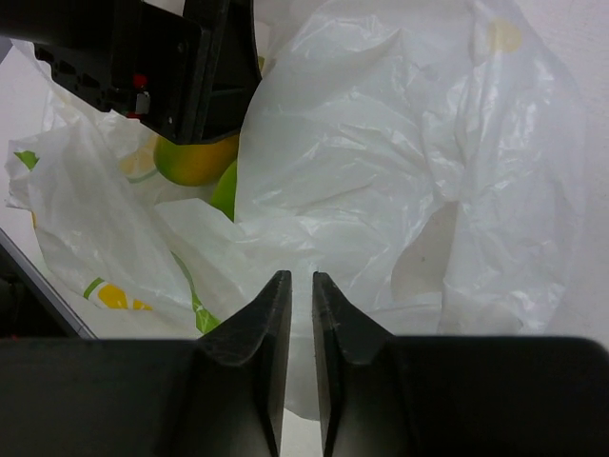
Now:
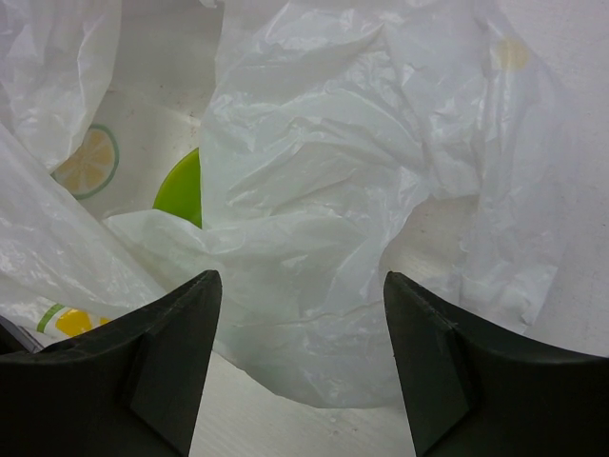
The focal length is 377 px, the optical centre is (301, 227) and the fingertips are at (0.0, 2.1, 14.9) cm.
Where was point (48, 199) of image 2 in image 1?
[111, 188]
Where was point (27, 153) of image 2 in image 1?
[103, 145]
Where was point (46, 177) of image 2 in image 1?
[114, 168]
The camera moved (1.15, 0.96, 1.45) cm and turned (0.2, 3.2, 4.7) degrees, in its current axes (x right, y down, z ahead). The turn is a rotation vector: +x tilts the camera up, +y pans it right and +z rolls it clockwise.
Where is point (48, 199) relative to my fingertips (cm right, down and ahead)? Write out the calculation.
Same point in image 1: (111, 188)
Lens distortion: too large to triangulate
Depth by eye ≈ 18.9 cm
Right of the camera ≈ -12.9 cm
Down from the camera ≈ -1.4 cm
Offset = (right, down, depth) - fingertips = (-12.9, -1.4, 18.9) - (0.0, 2.1, 14.9) = (-12.9, -3.5, 4.0) cm
Between the fingers? no
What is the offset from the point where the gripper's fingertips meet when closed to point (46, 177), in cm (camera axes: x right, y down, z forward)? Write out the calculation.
Same point in image 1: (114, 168)
Lens distortion: small
Corrected for the turn = (114, 168) rotated by (-0.2, -3.2, -4.7) degrees = (83, 184)
Disparity in x = 83 - 46 = 37 px
Pixels from centre = 83 - 301 = -218 px
Depth = (focal length · move right - pixels from centre · move ahead) / disparity = (377 · 1.15 - (-218) · 1.45) / 37 = (433.55 - (-316.1)) / 37 = 749.65 / 37 = 20.3 cm
Right of the camera ≈ -14.0 cm
Down from the camera ≈ -2.7 cm
Offset = (right, down, depth) - fingertips = (-14.0, -2.7, 20.3) - (0.0, 2.1, 14.9) = (-14.0, -4.8, 5.4) cm
Between the fingers? no
